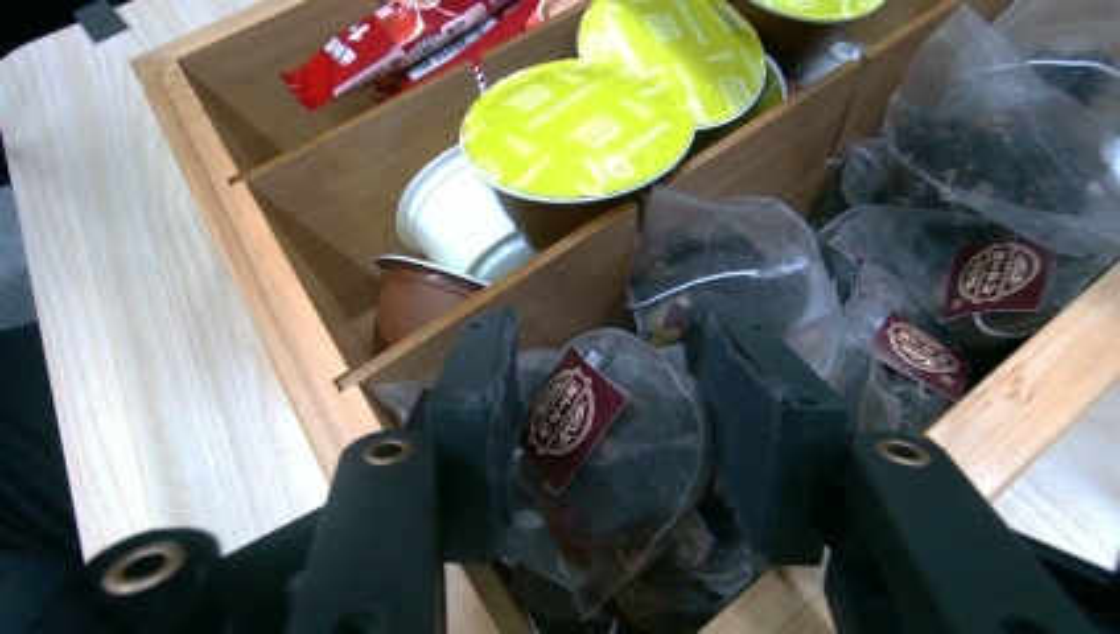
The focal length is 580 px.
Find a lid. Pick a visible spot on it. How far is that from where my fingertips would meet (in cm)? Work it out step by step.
Where the fingertips would meet: at (604, 350), depth ≈ 11.2 cm
Lid: at (577, 130), depth ≈ 12.5 cm
Forward = object depth − fingertip depth = 12.5 − 11.2 = 1.3 cm
Right of the fingertips ≈ -0.5 cm
Down from the fingertips ≈ -4.7 cm
Distance = √(forward² + right² + down²) = √(1.3² + (-0.5)² + (-4.7)²) = 4.9 cm
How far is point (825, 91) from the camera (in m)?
0.136
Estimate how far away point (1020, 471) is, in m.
0.085
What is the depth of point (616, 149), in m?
0.121
